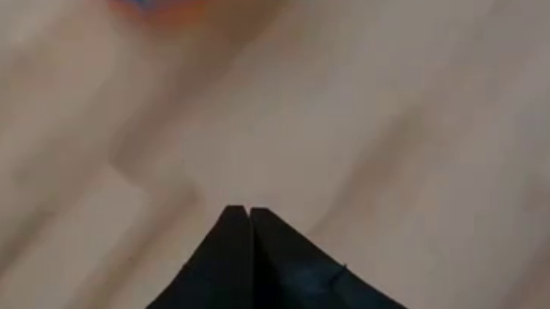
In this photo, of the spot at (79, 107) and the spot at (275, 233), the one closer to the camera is the spot at (275, 233).
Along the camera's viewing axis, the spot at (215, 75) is 33.6 centimetres out.
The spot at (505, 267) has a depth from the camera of 34.7 centimetres.
